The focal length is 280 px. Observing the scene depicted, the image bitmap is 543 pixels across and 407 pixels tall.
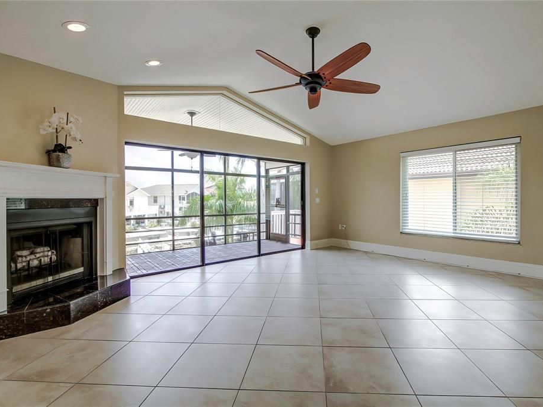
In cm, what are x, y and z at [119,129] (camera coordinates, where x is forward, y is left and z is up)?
(414, 220, 107)

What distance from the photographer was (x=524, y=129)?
4097mm

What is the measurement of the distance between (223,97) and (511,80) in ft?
14.3

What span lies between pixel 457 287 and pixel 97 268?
15.6 ft

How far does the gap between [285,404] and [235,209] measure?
416cm

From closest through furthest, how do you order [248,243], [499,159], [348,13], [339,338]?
1. [339,338]
2. [348,13]
3. [499,159]
4. [248,243]

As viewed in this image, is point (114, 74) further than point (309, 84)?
Yes

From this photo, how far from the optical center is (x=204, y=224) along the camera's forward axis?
510 centimetres

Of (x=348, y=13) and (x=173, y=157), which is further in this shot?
(x=173, y=157)

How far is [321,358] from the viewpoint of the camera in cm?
212

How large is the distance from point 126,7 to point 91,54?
3.42 feet

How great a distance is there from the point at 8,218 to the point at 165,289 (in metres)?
1.84

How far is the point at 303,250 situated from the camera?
255 inches

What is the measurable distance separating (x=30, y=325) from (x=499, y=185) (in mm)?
6347

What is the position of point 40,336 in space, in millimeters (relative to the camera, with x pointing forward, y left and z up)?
(2624, 2083, -1205)

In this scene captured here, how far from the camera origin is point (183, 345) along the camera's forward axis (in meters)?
2.37

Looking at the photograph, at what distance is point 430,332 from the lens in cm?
248

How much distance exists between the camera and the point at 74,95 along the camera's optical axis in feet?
11.8

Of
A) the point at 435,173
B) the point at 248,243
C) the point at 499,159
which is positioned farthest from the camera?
the point at 248,243

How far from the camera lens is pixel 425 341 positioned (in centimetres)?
231

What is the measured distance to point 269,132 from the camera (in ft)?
19.5

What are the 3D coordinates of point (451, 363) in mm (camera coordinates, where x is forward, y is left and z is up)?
(1991, -1336, -1185)

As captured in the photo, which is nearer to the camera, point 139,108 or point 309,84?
point 309,84
